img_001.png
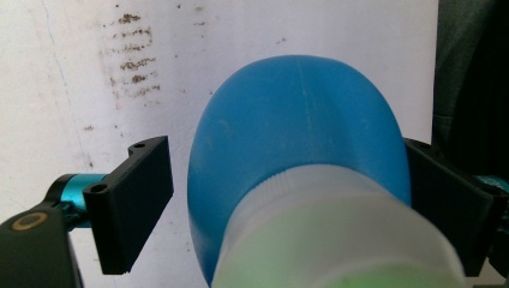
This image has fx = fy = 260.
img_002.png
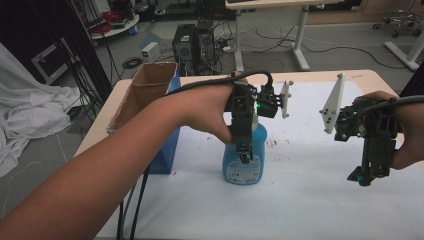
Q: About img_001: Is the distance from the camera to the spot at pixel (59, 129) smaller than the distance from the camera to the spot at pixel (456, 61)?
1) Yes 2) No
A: 1)
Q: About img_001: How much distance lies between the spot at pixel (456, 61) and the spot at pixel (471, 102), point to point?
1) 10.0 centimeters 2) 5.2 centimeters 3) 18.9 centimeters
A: 2)
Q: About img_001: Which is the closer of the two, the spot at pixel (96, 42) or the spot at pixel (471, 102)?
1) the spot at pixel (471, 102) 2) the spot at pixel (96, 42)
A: 2)
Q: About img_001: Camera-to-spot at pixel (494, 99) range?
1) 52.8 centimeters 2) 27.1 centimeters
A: 2)
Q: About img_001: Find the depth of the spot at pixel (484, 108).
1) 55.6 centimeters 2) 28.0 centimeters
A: 2)
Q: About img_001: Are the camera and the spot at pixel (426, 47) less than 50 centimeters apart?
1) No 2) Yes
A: 2)
